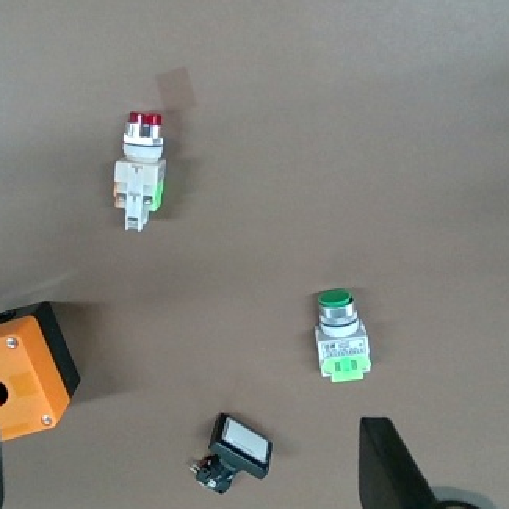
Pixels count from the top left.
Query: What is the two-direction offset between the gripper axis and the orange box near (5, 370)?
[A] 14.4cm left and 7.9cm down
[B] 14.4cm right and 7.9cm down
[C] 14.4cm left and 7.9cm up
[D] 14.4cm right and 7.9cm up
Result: A
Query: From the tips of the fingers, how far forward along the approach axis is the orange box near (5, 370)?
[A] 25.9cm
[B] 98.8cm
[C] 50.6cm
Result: A
